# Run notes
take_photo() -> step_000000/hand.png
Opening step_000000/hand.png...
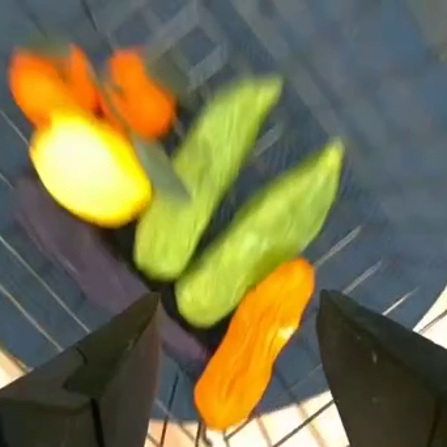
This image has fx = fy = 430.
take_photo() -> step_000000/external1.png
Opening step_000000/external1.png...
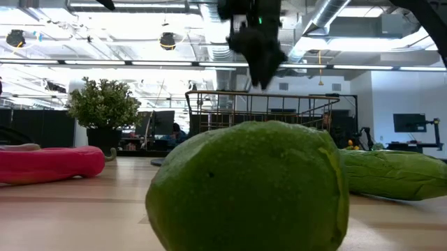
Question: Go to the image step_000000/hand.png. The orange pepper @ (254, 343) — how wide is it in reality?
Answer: roughly 3.4 centimetres

